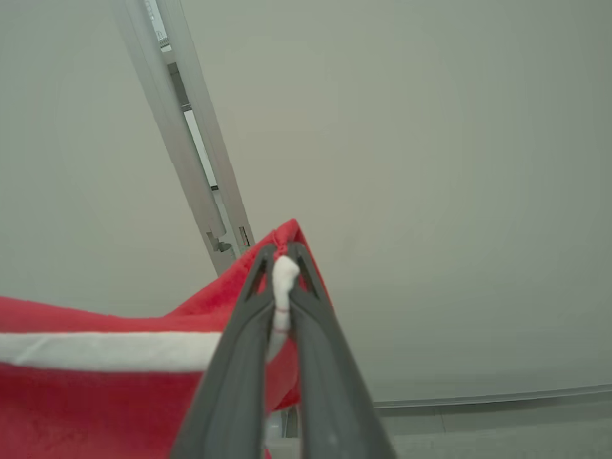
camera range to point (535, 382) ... 22.6 in.
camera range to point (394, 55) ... 15.0 in.
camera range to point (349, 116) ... 16.1 in.
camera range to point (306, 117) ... 16.1 in.
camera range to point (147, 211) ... 18.4 in.
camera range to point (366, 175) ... 17.2 in.
